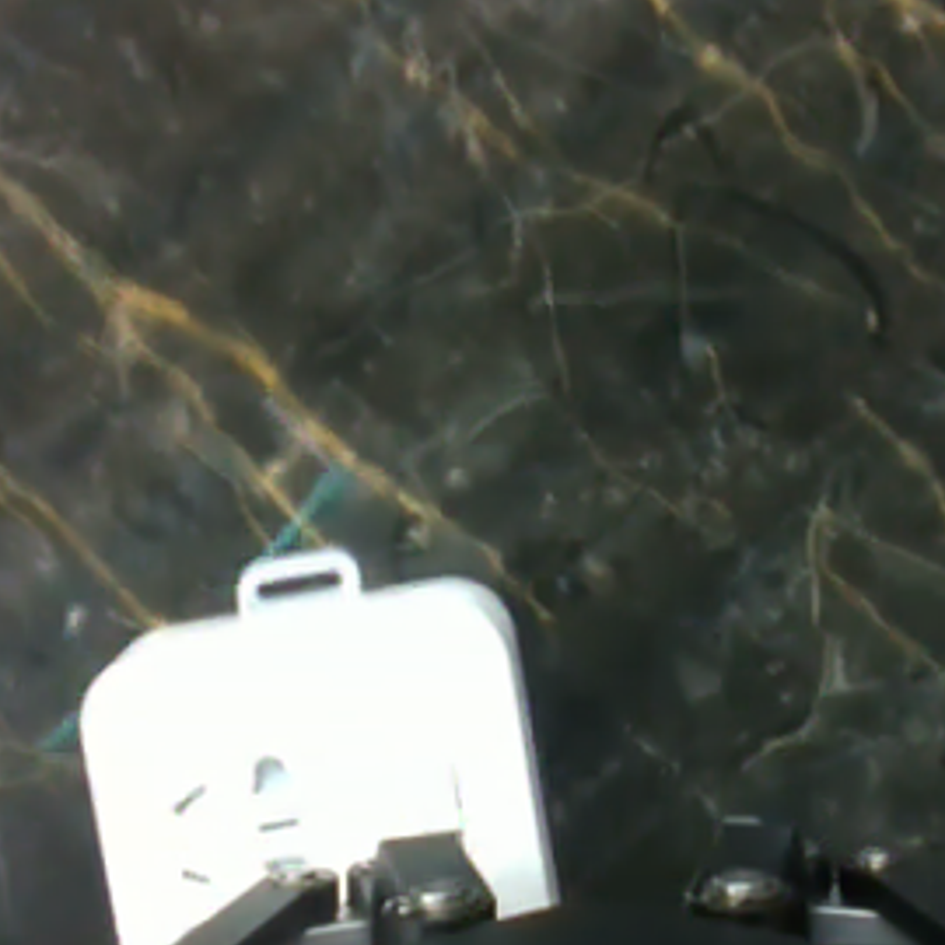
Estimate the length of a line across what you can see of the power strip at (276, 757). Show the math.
Actual size ≈ 7.2 cm
Edges: (91, 791), (525, 712)
Apparent size = sqrt((525 - 91)^2 + (791 - 712)^2) = 441 px
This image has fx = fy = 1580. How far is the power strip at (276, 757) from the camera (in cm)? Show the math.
Depth = focal length * actual size / apparent size = 1580 * 7.2 / 441 = 25.8 cm
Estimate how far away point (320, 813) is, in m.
0.262
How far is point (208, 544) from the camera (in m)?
0.285
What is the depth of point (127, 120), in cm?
28.0
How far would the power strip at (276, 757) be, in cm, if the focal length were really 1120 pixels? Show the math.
Depth = focal length * actual size / apparent size = 1120 * 7.2 / 441 = 18.3 cm
